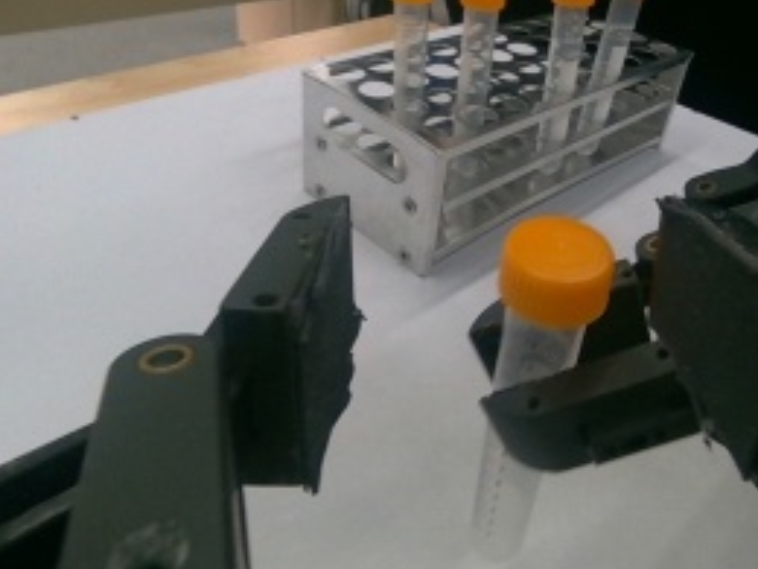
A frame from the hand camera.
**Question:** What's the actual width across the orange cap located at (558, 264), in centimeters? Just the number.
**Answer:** 2

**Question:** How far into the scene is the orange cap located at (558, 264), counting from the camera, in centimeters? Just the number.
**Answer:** 12

